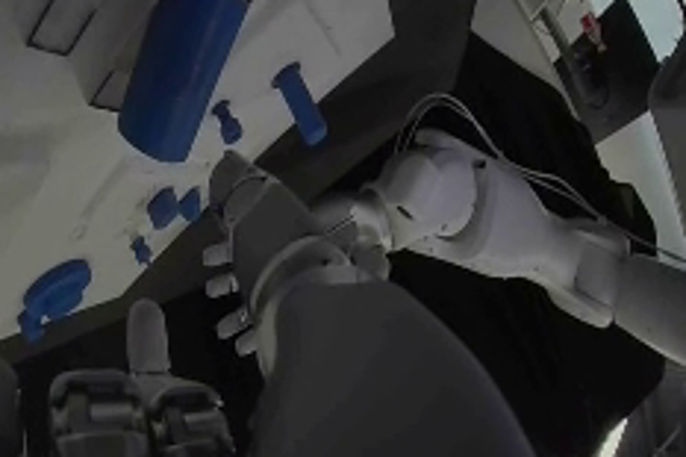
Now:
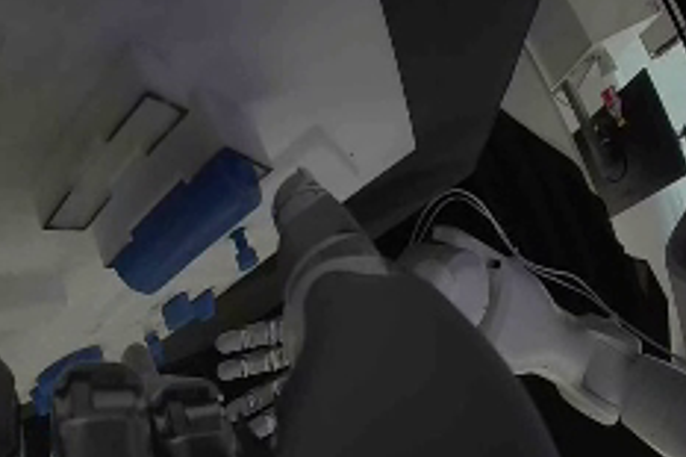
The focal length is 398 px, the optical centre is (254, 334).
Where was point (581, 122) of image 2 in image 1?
[561, 49]
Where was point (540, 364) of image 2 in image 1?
[530, 266]
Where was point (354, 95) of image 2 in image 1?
out of view
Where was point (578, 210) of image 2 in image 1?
[562, 138]
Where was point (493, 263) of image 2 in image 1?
[478, 163]
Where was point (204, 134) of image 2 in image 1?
out of view
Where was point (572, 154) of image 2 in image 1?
[554, 82]
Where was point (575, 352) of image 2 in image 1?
[565, 253]
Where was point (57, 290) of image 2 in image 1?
[40, 154]
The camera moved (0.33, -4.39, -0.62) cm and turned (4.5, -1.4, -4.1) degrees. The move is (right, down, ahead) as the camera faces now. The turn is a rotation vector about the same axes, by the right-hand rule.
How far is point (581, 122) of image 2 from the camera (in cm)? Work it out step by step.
In image 1: (561, 49)
Lens distortion: too large to triangulate
Depth by eye: about 113.7 cm
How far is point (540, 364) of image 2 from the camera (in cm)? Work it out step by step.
In image 1: (530, 266)
Lens distortion: too large to triangulate
Depth by eye: about 46.0 cm
